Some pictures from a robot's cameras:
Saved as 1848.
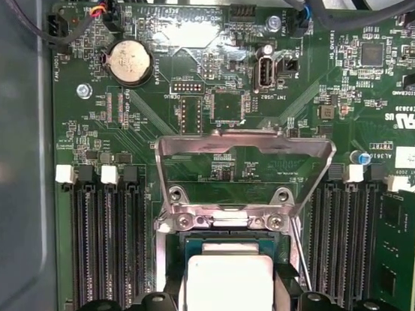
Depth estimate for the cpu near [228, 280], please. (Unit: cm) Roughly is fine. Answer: 14 cm
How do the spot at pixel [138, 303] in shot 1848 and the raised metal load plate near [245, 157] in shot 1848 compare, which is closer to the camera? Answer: the spot at pixel [138, 303] in shot 1848
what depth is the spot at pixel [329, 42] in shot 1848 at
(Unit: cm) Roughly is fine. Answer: 15 cm
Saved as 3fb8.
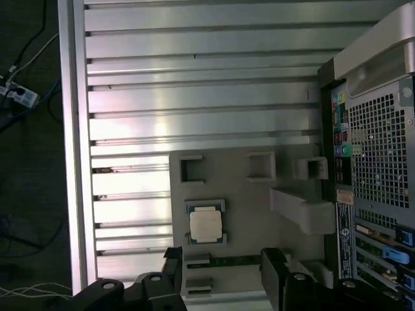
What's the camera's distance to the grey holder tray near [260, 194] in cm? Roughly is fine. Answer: 37 cm
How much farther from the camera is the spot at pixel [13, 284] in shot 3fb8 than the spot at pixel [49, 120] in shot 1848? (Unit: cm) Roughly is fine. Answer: 100 cm
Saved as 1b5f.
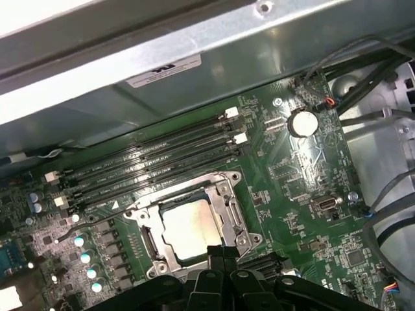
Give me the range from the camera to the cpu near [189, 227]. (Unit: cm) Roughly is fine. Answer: 21 cm
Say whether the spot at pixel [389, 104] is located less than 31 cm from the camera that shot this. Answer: yes
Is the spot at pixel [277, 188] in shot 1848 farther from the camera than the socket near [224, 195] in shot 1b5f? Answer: no
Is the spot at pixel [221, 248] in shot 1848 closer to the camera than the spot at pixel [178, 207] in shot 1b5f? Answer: yes
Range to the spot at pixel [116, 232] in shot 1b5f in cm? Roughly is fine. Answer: 22 cm
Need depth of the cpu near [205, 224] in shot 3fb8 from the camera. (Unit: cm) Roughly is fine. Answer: 35 cm
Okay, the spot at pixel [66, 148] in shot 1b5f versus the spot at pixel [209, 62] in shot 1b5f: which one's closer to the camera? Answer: the spot at pixel [209, 62] in shot 1b5f
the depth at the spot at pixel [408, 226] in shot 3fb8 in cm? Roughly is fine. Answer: 23 cm
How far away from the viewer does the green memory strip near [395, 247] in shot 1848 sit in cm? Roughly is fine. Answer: 14 cm
